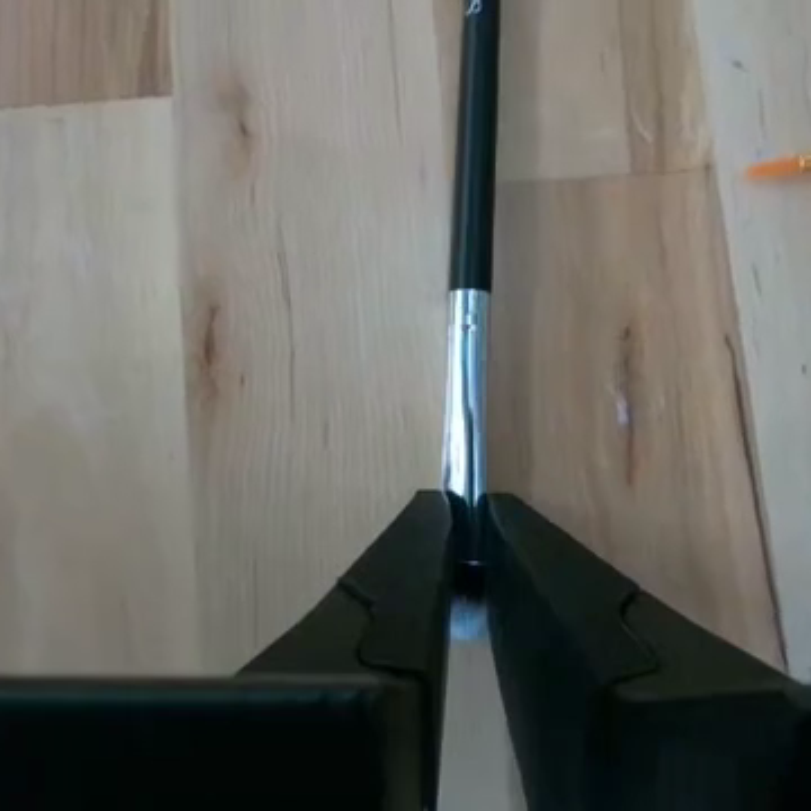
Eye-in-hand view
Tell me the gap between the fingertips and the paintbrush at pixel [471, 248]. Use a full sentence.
From the fingertips, the distance to the paintbrush at pixel [471, 248] comes to 0.04 meters.
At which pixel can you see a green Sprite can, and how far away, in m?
I can't see the green Sprite can here.
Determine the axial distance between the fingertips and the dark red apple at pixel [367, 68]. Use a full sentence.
I'd need a view that shows the dark red apple, and this one doesn't.
